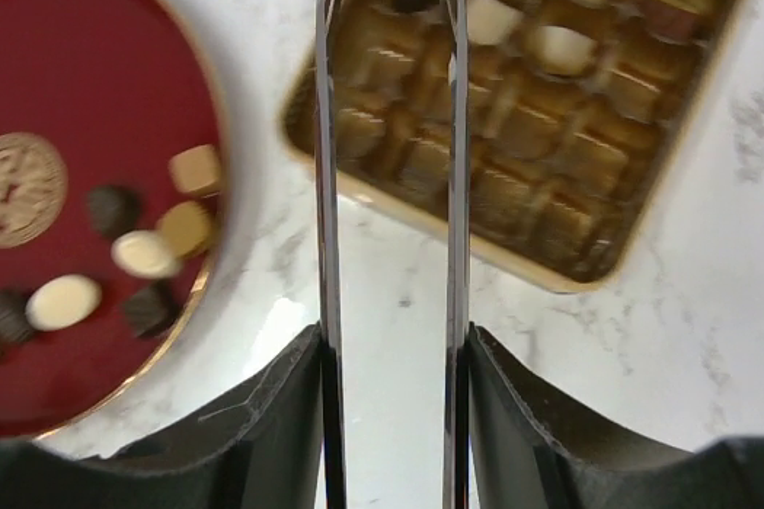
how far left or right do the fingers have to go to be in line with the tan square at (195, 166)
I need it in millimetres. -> Close to 116 millimetres to the left.
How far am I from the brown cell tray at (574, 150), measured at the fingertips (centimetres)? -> roughly 20.7 centimetres
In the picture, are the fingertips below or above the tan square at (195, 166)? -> In the picture, the fingertips are below the tan square at (195, 166).
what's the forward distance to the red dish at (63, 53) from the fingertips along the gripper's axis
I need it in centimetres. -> Around 25.1 centimetres forward.
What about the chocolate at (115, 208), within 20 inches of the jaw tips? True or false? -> true
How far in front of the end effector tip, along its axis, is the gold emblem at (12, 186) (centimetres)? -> 18.2 centimetres along the approach axis.
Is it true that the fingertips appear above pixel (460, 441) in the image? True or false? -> True.
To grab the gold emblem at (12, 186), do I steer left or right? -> Confirmed: left.
